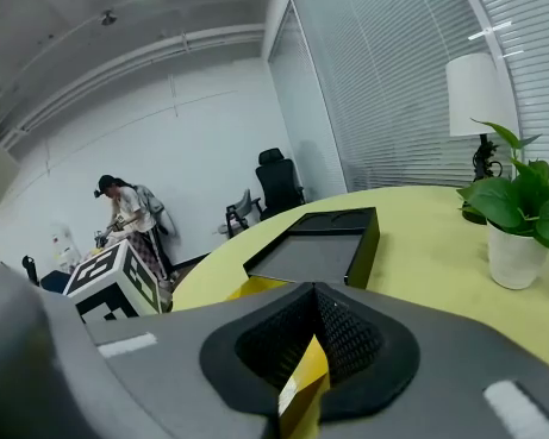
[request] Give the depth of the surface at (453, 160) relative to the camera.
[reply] 17.3 inches
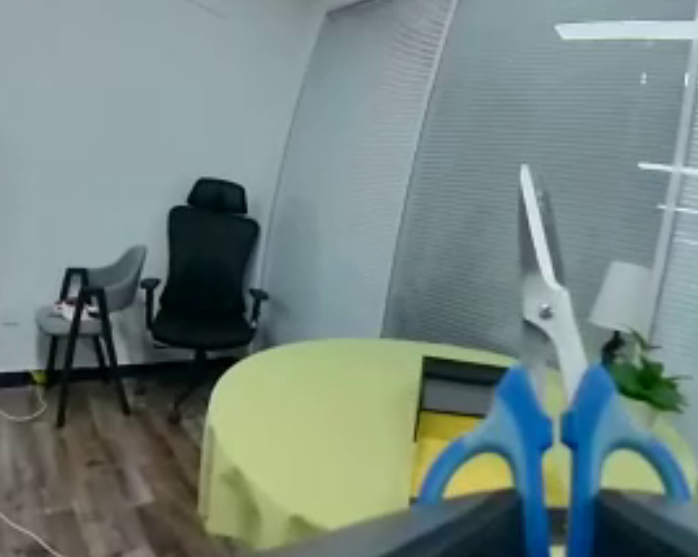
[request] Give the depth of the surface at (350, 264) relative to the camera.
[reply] 77.6 inches
